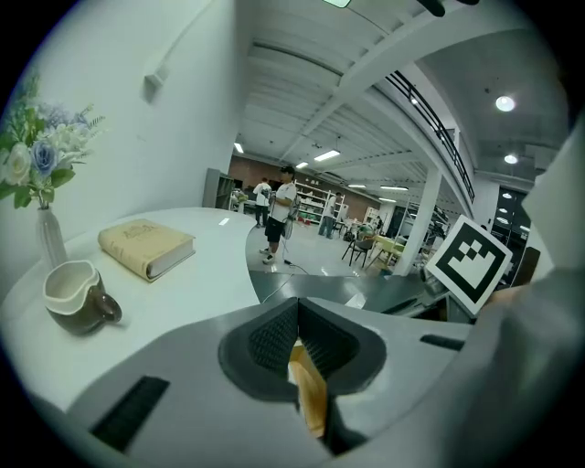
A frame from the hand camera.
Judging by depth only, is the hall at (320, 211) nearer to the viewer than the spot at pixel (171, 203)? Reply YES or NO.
NO
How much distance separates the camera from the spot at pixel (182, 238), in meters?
0.281 m
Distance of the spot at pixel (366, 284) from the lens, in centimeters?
194.0 cm
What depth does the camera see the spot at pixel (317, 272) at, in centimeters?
237.1 cm
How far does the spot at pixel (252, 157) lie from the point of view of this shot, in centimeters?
449.5 cm
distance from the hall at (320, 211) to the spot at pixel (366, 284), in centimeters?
330.2 cm
